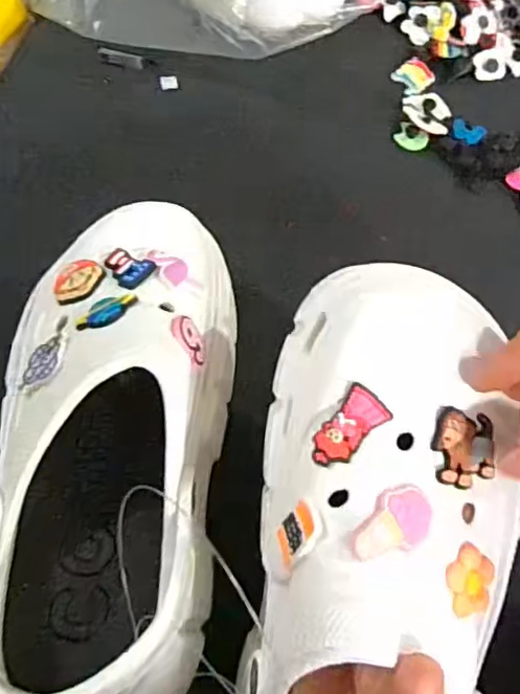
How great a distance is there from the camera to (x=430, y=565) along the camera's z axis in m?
0.222

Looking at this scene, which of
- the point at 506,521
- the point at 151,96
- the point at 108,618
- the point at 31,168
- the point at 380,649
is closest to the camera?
the point at 380,649

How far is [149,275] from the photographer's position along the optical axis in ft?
0.999

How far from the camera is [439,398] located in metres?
0.235

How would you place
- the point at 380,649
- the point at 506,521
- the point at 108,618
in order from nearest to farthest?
the point at 380,649 < the point at 506,521 < the point at 108,618

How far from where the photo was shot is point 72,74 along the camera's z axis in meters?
0.460

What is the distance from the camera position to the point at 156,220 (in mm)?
333

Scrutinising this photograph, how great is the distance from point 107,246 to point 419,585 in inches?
8.42

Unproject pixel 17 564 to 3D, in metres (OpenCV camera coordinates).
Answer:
(-0.101, 0.090, 0.281)

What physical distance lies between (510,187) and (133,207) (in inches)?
10.83

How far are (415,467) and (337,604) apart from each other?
55 millimetres

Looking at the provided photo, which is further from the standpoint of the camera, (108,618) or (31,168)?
(31,168)

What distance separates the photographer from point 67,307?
30.5cm

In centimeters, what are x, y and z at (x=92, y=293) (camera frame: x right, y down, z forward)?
(-7.9, -2.6, 30.1)

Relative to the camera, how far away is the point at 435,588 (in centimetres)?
22.2

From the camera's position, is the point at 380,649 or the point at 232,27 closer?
the point at 380,649

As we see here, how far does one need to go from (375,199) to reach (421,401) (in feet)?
0.797

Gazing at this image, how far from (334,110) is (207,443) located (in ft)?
0.959

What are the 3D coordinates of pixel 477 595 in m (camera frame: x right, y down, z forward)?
(0.079, 0.089, 0.230)

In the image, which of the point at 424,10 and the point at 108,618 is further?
the point at 424,10

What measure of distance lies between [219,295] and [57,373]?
0.095m

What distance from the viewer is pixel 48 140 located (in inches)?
16.91

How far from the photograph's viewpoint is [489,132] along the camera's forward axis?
46.3 centimetres
